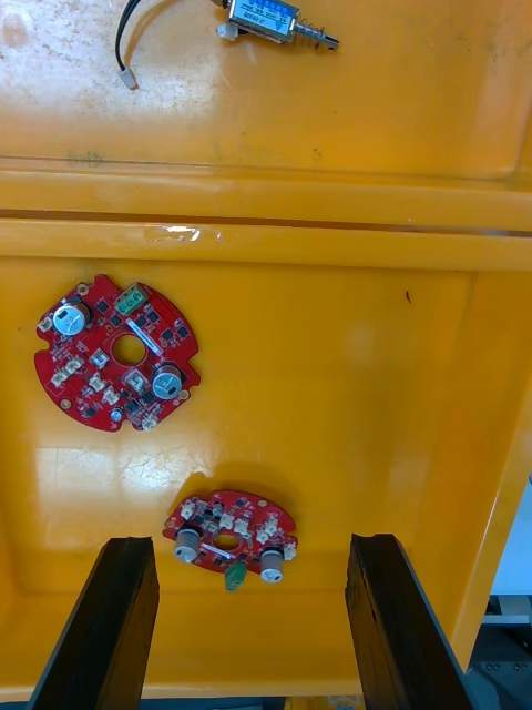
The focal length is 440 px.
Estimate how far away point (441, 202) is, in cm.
17.6
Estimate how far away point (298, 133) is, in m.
0.22
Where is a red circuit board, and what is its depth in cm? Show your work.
Pixel: (171, 336)
Endpoints: (60, 300), (171, 412)
Size in the image = √((171 − 60)² + (412 − 300)²) = 158 px
Real size ≈ 9.1 cm
Distance = focal length × real size / size in the image = 440 × 9.1 / 158 = 25.3 cm
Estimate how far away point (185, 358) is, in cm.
26.3
